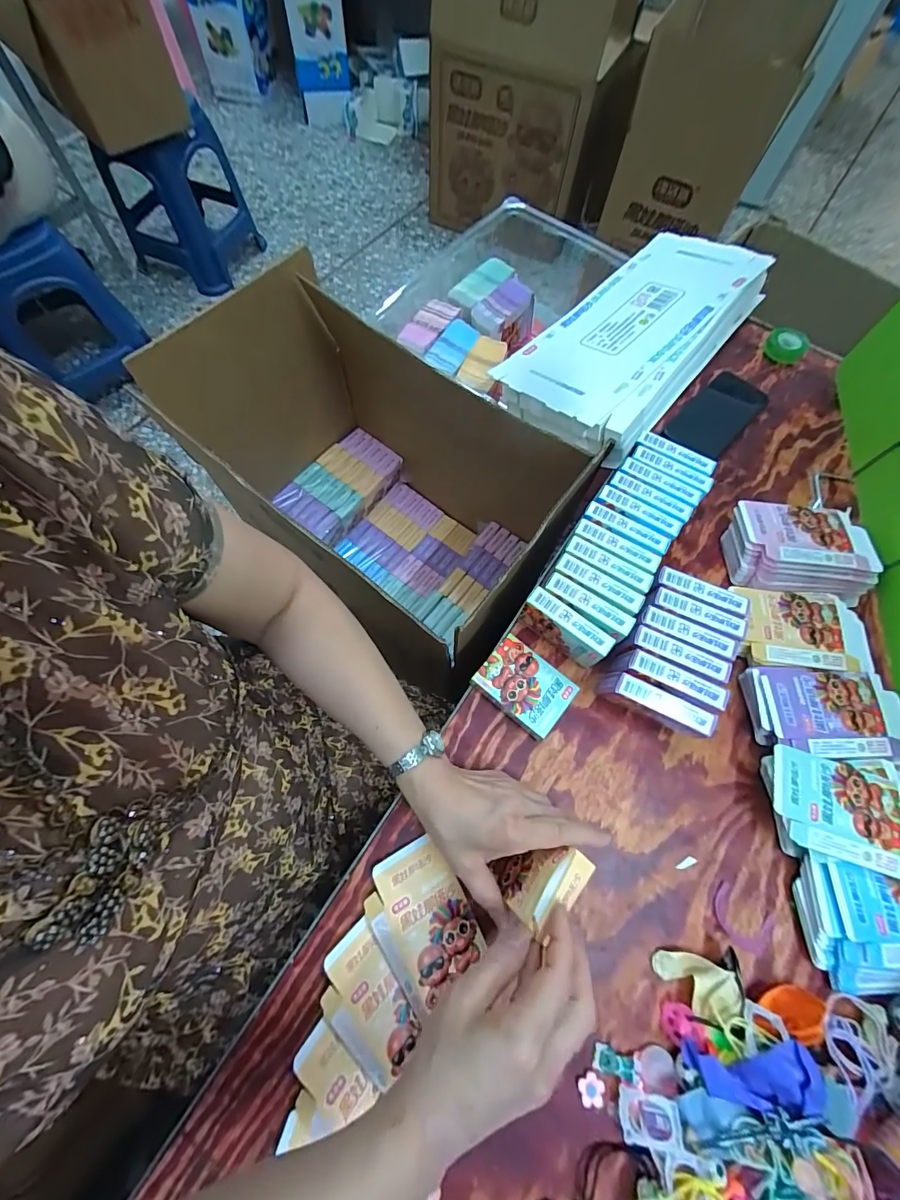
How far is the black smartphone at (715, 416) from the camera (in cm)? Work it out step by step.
Edge pixels: (746, 382), (685, 448)
True span across the view ≈ 12.6 cm
Apparent span = √((746 − 685)² + (448 − 382)²) = 90 px
Focal length ≈ 440 px
Distance from the camera = focal length × true span ÷ apparent span = 440 × 12.6 ÷ 90 = 61.6 cm
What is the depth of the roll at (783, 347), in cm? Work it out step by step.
Edge pixels: (763, 346), (809, 346)
True span across the view ≈ 7.0 cm
Apparent span = 809 − 763 = 46 px
Distance from the camera = focal length × true span ÷ apparent span = 440 × 7.0 ÷ 46 = 67.0 cm
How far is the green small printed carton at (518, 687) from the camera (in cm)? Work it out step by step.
Edge pixels: (488, 657), (562, 716)
True span across the view ≈ 9.9 cm
Apparent span = √((562 − 488)² + (716 − 657)²) = 95 px
Distance from the camera = focal length × true span ÷ apparent span = 440 × 9.9 ÷ 95 = 45.9 cm
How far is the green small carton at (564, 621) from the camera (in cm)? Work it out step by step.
Edge pixels: (527, 599), (605, 658)
True span across the view ≈ 10.1 cm
Apparent span = √((605 − 527)² + (658 − 599)²) = 98 px
Distance from the camera = focal length × true span ÷ apparent span = 440 × 10.1 ÷ 98 = 45.3 cm
